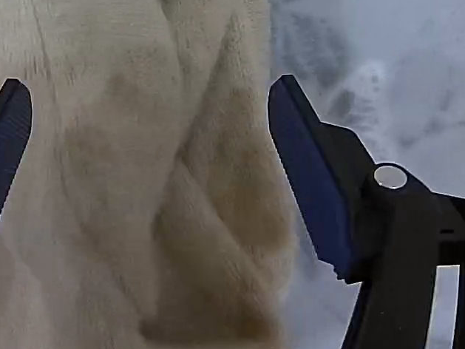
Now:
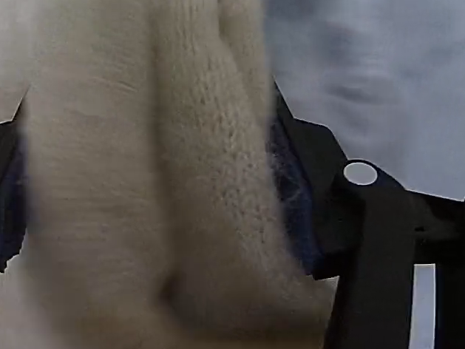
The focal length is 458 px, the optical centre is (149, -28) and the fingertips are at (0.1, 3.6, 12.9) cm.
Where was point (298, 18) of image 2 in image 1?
[311, 78]
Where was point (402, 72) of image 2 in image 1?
[395, 135]
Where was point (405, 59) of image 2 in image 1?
[399, 126]
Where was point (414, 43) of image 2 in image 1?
[409, 114]
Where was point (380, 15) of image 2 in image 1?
[380, 87]
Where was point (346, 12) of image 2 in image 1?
[351, 80]
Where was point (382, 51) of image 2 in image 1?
[377, 116]
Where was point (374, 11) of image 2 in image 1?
[375, 83]
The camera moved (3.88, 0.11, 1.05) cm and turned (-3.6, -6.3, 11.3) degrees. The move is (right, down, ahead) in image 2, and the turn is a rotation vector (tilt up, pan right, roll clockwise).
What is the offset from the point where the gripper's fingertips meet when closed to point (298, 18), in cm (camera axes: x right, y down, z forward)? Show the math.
Match in image 1: (311, 78)
Lens distortion: too large to triangulate
Depth by eye ~ 15.4 cm
Right of the camera ~ 5.2 cm
Down from the camera ~ 1.6 cm
From the fingertips = (right, down, depth) - fingertips = (5.2, 1.6, 15.4) - (0.1, 3.6, 12.9) = (5.1, -2.0, 2.5) cm
Would the fingertips close on that exact spot? no
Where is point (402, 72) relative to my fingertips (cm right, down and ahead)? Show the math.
Match in image 1: (395, 135)
Lens distortion: too large to triangulate
Depth by eye ~ 13.1 cm
Right of the camera ~ 8.3 cm
Down from the camera ~ 3.2 cm
From the fingertips = (right, down, depth) - fingertips = (8.3, 3.2, 13.1) - (0.1, 3.6, 12.9) = (8.2, -0.4, 0.2) cm
Would the fingertips close on that exact spot? no
